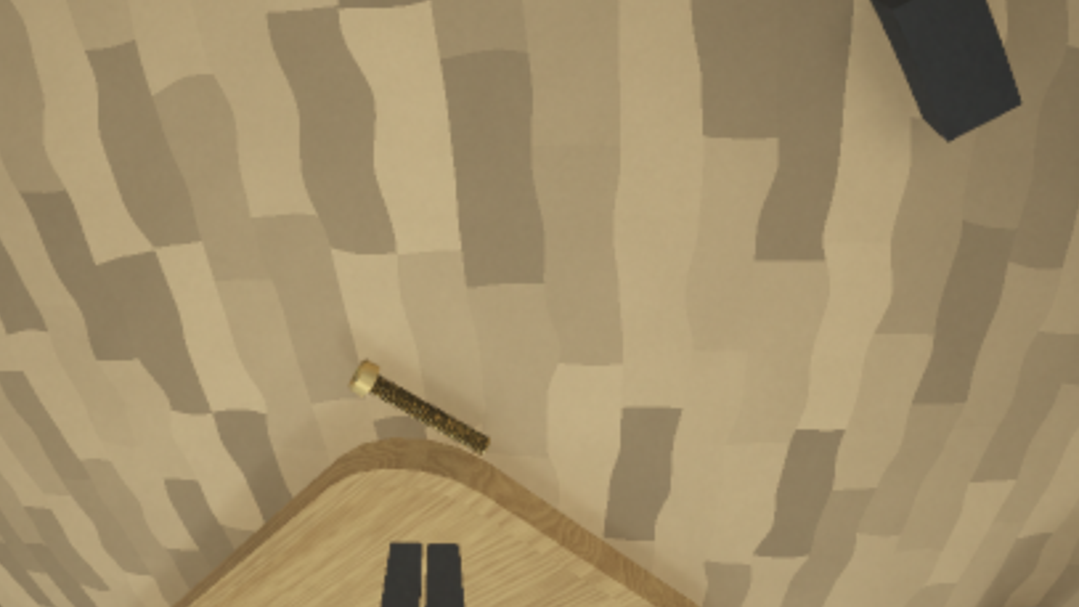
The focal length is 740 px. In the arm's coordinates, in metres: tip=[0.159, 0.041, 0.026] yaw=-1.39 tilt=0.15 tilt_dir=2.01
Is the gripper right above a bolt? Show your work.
Bolt: pixel (417, 406)
Spot straight below the gripper: (477, 325)
Error right in the image ~ -0.014 m
Error up in the image ~ -0.025 m
Image right, in the arm's axes = (cos(yaw), sin(yaw)) = (cos(-1.39), sin(-1.39)) = (0.180, -0.984)
Image up, in the arm's axes = (-sin(yaw), cos(yaw)) = (0.984, 0.180)
Move = error right * image right + error up * image up = -0.014 * (0.180, -0.984) + (-0.025) * (0.984, 0.180) = (-0.027, 0.009) m
Goal = tip + move = (0.159, 0.041) + (-0.027, 0.009) = (0.132, 0.050) m
Length of the move = sqrt((-0.027)**2 + 0.009**2) = 0.028 m
Lined up (within 0.02 m)? 0.028 >= 0.02, so no
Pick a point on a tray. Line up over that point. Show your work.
Tray: pixel (515, 605)
Spot straight below the gripper: (477, 325)
Error right in the image ~ 0.023 m
Error up in the image ~ -0.118 m
Image right, in the arm's axes = (cos(yaw), sin(yaw)) = (cos(-1.39), sin(-1.39)) = (0.180, -0.984)
Image up, in the arm's axes = (-sin(yaw), cos(yaw)) = (0.984, 0.180)
Move = error right * image right + error up * image up = 0.023 * (0.180, -0.984) + (-0.118) * (0.984, 0.180) = (-0.112, -0.044) m
Goal = tip + move = (0.159, 0.041) + (-0.112, -0.044) = (0.047, -0.003) m
Length of the move = sqrt((-0.112)**2 + (-0.044)**2) = 0.120 m
Lined up before the move (within 0.02 m)? 0.120 >= 0.02, so no
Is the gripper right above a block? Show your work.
Block: pixel (947, 46)
Spot straight below the gripper: (477, 325)
Error right in the image ~ 0.085 m
Error up in the image ~ 0.091 m
Image right, in the arm's axes = (cos(yaw), sin(yaw)) = (cos(-1.39), sin(-1.39)) = (0.180, -0.984)
Image up, in the arm's axes = (-sin(yaw), cos(yaw)) = (0.984, 0.180)
Move = error right * image right + error up * image up = 0.085 * (0.180, -0.984) + 0.091 * (0.984, 0.180) = (0.105, -0.067) m
Goal = tip + move = (0.159, 0.041) + (0.105, -0.067) = (0.264, -0.026) m
Length of the move = sqrt(0.105**2 + (-0.067)**2) = 0.125 m
Lined up (within 0.02 m)? 0.125 >= 0.02, so no
